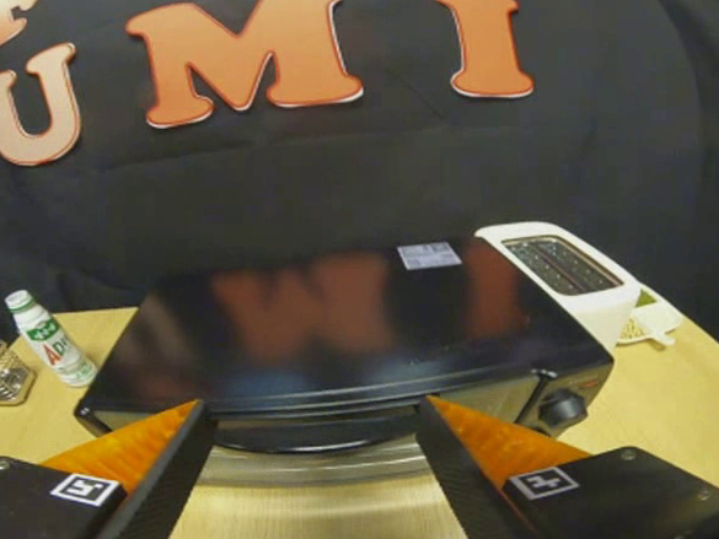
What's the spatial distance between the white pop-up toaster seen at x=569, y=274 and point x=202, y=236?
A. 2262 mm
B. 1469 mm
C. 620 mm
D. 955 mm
C
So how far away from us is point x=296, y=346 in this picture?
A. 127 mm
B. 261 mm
B
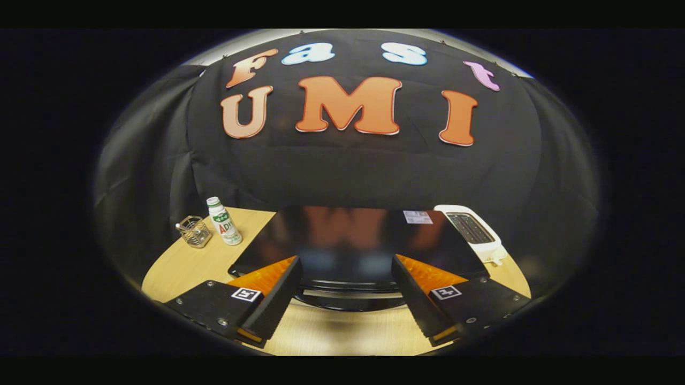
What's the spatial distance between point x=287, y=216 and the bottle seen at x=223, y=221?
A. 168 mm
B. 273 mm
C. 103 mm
B
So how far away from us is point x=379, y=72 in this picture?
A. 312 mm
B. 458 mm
B
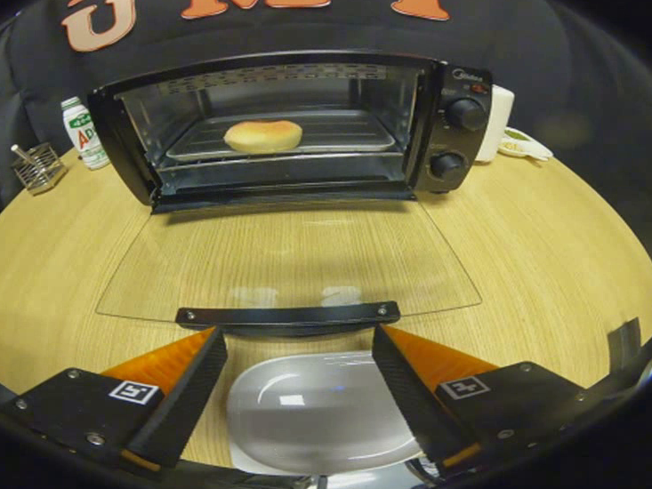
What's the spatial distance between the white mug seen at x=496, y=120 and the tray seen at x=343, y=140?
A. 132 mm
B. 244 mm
B
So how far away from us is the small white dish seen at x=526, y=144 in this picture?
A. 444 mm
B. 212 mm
A
